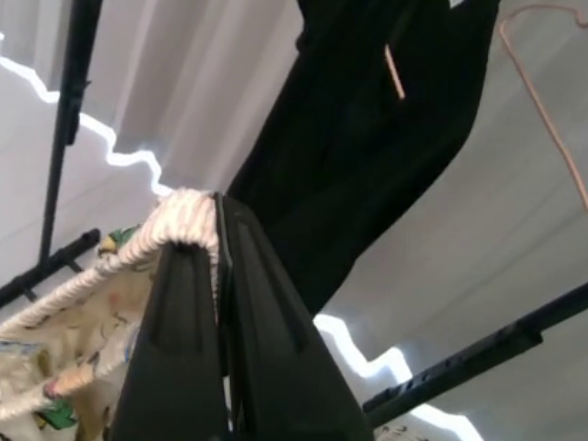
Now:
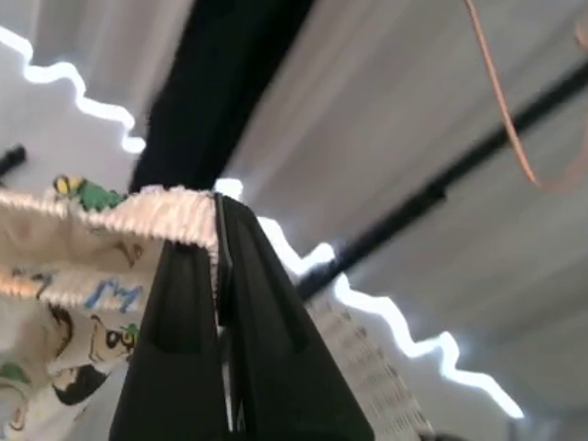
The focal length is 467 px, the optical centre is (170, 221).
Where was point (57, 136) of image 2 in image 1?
[131, 219]
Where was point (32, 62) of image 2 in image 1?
[115, 148]
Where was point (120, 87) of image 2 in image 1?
[195, 177]
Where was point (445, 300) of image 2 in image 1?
[534, 427]
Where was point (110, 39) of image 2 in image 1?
[189, 133]
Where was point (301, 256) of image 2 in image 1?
[369, 359]
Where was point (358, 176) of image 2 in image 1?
[434, 283]
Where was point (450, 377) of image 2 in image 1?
out of view
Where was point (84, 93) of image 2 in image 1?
[159, 179]
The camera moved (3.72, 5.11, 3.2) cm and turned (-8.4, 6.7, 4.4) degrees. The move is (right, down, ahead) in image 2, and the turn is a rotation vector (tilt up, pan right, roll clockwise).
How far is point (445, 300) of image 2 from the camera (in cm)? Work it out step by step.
Same point in image 1: (534, 427)
Lens distortion: too large to triangulate
Depth ≈ 126.8 cm
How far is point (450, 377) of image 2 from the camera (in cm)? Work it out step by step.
Same point in image 1: out of view, so can't triangulate
Depth ≈ 136.2 cm
